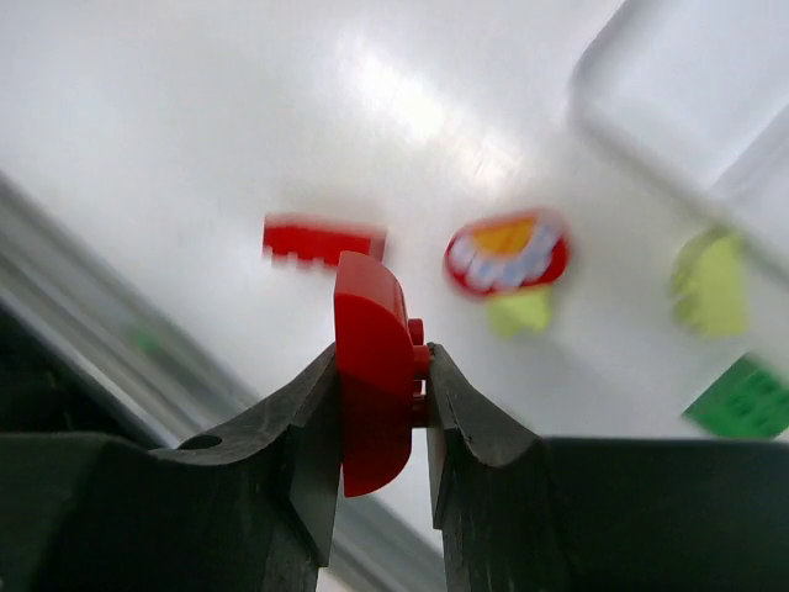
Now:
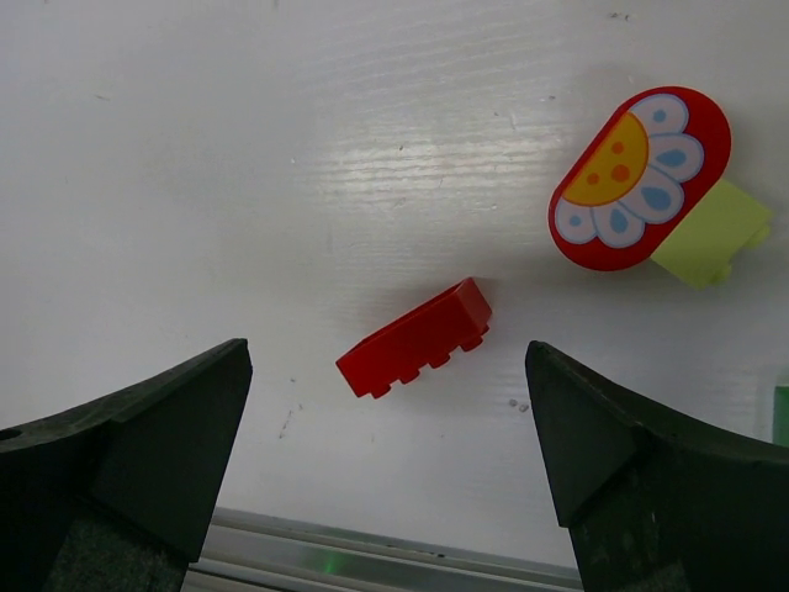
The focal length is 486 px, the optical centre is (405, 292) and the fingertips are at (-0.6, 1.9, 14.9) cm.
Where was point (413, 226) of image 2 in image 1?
[380, 170]
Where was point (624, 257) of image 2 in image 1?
[472, 288]
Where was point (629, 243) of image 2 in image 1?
[480, 284]
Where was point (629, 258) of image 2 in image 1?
[474, 291]
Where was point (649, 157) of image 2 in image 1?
[521, 251]
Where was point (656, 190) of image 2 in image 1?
[512, 270]
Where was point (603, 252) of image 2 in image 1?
[465, 277]
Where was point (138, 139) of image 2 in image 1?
out of view
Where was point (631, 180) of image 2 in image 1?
[505, 255]
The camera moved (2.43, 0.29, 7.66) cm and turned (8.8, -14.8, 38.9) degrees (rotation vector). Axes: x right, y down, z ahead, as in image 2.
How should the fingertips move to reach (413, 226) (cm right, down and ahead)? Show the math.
In image 1: (380, 170)
Lens distortion: small
Corrected for the turn = (380, 170) rotated by (-8.8, 14.8, -38.9) degrees = (451, 243)
Disparity in x = 451 - 413 = 38 px
Pixels from centre = 451 - 405 = 46 px
Depth = (focal length * move right - pixels from centre * move ahead) / disparity = (486 * 2.43 - 46 * 7.66) / 38 = (1180.98 - 352.36) / 38 = 828.62 / 38 = 21.8 cm
Right of the camera = (x - centre x) * depth / focal length = (413 - 405) * 21.8 / 486 = 0.4 cm
Down from the camera = (y - centre y) * depth / focal length = (226 - 292) * 21.8 / 486 = -3.0 cm
From the fingertips = (right, down, depth) - fingertips = (0.4, -3.0, 21.8) - (-0.6, 1.9, 14.9) = (1.0, -4.9, 6.9) cm
Between the fingers? no
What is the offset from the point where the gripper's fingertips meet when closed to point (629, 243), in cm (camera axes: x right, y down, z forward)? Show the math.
In image 1: (480, 284)
Lens distortion: small, but the parallax is too slight for a reliable depth
Estimated depth ≈ 16.2 cm
Right of the camera = (x - centre x) * depth / focal length = (629 - 405) * 16.2 / 486 = 7.5 cm
Down from the camera = (y - centre y) * depth / focal length = (243 - 292) * 16.2 / 486 = -1.6 cm
From the fingertips = (right, down, depth) - fingertips = (7.5, -1.6, 16.2) - (-0.6, 1.9, 14.9) = (8.1, -3.5, 1.3) cm
Between the fingers? no
